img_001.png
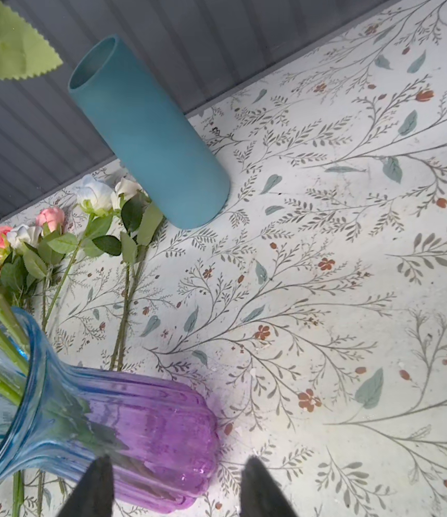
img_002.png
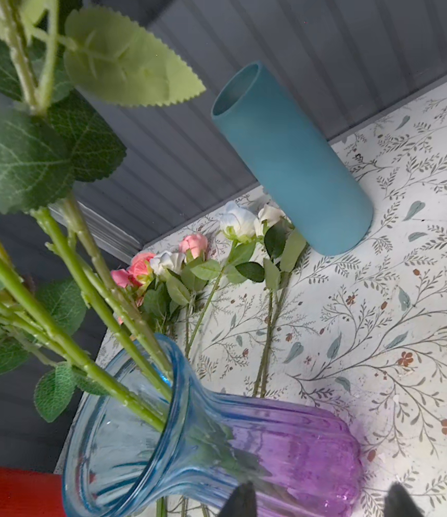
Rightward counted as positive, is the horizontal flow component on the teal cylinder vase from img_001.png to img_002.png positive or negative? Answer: positive
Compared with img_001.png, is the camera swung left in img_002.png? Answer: yes
